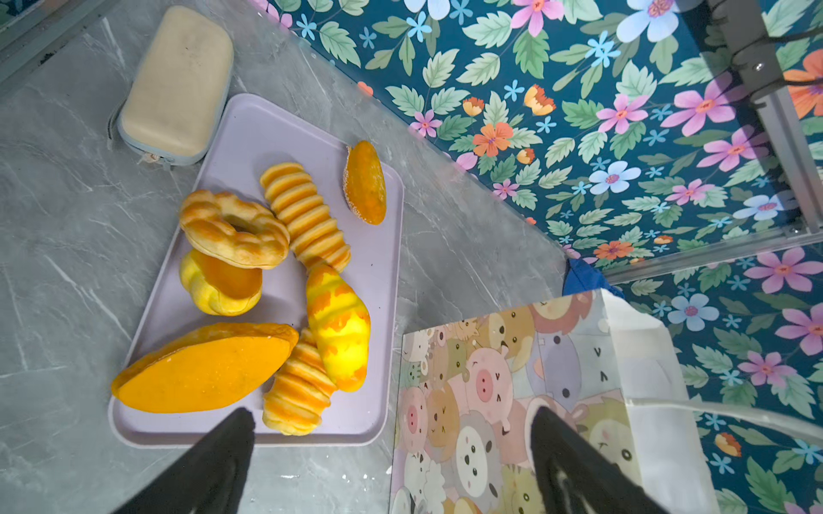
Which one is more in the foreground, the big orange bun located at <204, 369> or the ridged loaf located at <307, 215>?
It's the big orange bun.

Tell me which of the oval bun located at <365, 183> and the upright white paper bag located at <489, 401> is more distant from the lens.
Looks like the oval bun.

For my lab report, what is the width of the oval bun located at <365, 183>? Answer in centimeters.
The oval bun located at <365, 183>: about 5.7 centimeters.

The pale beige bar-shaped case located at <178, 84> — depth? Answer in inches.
Close to 11.8 inches.

